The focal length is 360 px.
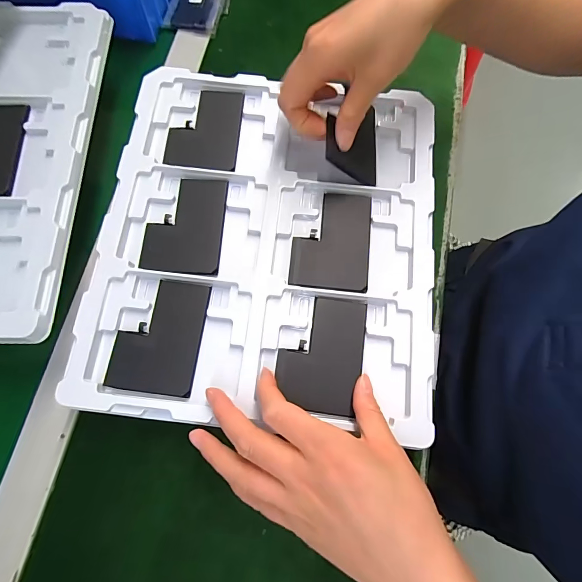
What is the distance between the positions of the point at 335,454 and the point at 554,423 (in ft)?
0.412

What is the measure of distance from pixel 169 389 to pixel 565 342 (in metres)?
0.264

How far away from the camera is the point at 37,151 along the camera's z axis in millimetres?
300

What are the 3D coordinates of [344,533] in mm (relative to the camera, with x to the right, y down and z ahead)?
(31, 141, 209)

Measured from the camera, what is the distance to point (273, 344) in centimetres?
28.7

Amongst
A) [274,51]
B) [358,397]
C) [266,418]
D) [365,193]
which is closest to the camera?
[266,418]

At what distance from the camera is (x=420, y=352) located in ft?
0.926

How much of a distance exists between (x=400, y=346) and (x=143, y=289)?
214mm

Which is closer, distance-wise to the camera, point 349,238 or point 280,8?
point 349,238

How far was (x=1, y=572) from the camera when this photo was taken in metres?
0.269

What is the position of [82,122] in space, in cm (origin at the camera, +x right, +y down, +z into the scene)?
(-17.7, -14.2, 30.5)

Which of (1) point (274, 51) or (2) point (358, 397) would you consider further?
(1) point (274, 51)

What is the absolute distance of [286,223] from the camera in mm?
315

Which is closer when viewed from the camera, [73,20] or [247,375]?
[247,375]

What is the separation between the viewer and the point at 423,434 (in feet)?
0.858

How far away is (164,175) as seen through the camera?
1.074ft

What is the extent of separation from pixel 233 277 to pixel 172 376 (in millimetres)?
92

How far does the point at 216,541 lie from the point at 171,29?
53.0 cm

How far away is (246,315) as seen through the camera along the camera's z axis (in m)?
0.291

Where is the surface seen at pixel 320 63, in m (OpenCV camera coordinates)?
(0.020, -0.159, 0.250)

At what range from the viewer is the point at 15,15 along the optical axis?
335 millimetres

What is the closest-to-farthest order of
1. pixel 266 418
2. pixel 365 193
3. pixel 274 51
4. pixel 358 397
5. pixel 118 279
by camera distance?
1. pixel 266 418
2. pixel 358 397
3. pixel 118 279
4. pixel 365 193
5. pixel 274 51

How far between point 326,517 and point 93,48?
420 millimetres
